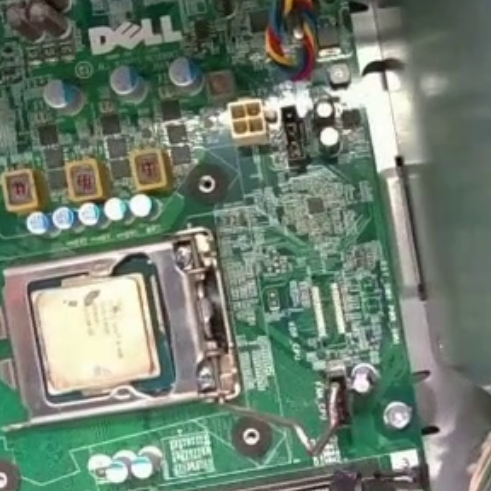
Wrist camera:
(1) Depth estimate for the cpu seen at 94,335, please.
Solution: around 19.0cm
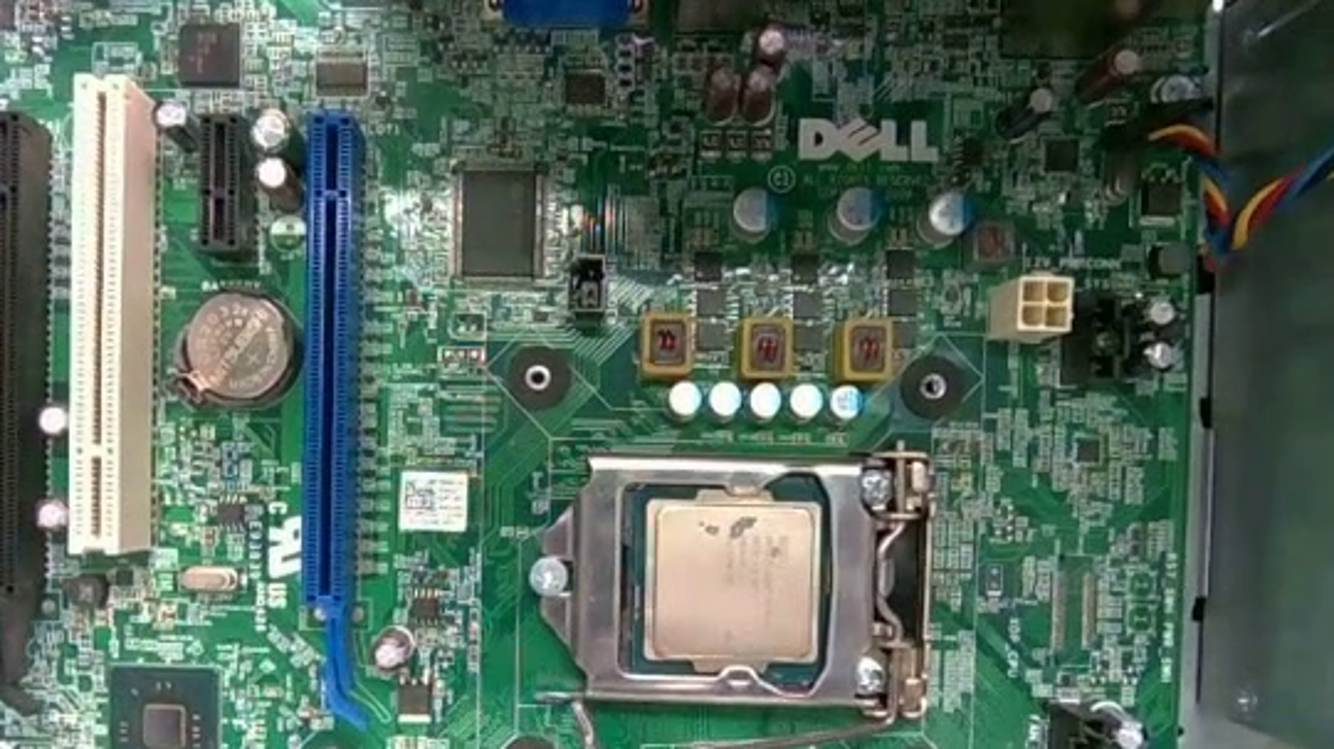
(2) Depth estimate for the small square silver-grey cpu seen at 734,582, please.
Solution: around 18.1cm
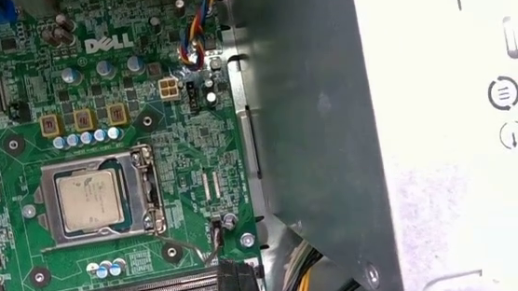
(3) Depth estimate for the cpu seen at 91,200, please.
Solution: around 19.9cm
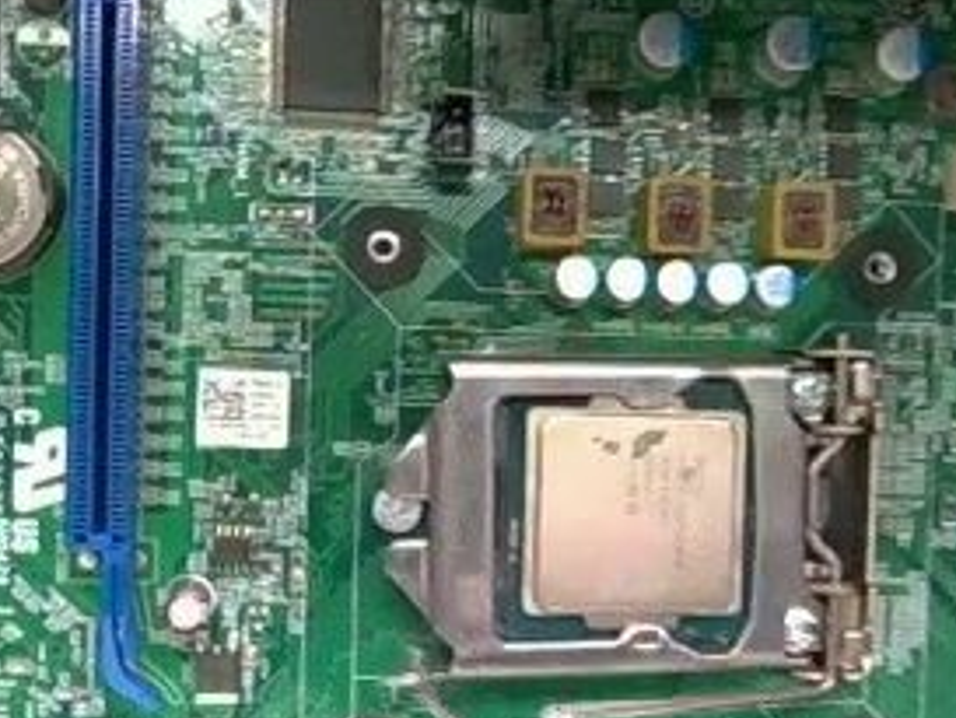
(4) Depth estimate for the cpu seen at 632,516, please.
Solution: around 20.2cm
